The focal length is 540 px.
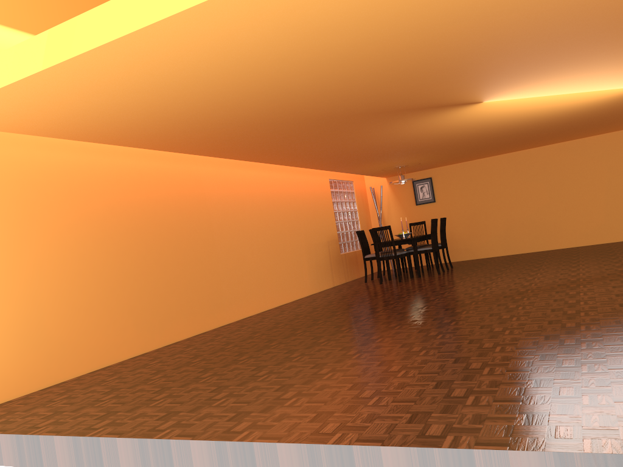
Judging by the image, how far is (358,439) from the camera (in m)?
1.95

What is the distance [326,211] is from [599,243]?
4.39m

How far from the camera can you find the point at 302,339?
4177mm

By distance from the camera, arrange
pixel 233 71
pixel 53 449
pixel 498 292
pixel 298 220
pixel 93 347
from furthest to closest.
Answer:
pixel 298 220 → pixel 498 292 → pixel 93 347 → pixel 233 71 → pixel 53 449

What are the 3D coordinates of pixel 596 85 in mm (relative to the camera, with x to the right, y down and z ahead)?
(2514, -1307, 4759)

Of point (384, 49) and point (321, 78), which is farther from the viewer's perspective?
point (321, 78)

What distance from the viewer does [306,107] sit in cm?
394

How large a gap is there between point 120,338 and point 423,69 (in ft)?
10.5

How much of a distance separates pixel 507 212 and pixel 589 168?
1.41 metres

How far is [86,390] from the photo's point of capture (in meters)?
3.55

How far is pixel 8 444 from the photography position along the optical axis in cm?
277

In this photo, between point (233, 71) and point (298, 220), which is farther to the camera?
point (298, 220)

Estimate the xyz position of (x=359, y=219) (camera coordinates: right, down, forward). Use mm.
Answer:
(876, -259, 9769)

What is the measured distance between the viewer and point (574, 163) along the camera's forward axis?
8.70 meters

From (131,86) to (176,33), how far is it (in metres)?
0.71

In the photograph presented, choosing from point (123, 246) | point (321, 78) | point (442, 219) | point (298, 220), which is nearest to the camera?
point (321, 78)

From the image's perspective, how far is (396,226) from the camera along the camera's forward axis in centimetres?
1007

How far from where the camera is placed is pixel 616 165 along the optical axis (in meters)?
8.44

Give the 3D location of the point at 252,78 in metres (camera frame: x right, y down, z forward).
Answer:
(-0.34, -0.89, 3.10)

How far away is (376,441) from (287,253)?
5.37m

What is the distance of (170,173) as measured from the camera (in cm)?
536

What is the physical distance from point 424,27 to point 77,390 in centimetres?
311

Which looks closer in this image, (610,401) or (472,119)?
(610,401)
